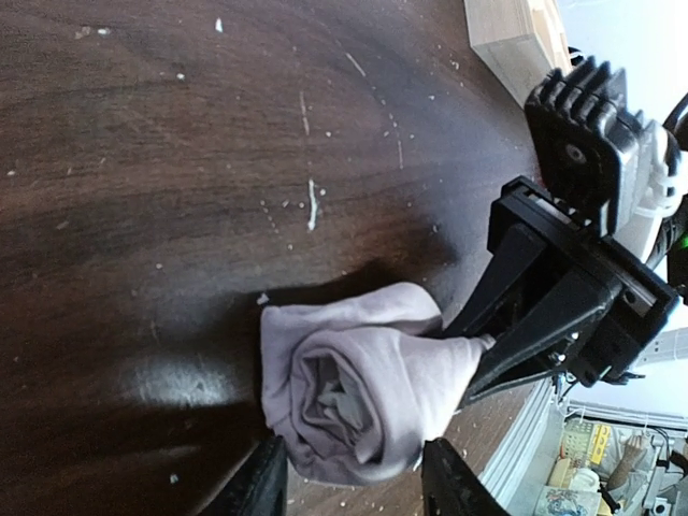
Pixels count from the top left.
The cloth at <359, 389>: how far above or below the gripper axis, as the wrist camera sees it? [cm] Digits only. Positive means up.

2

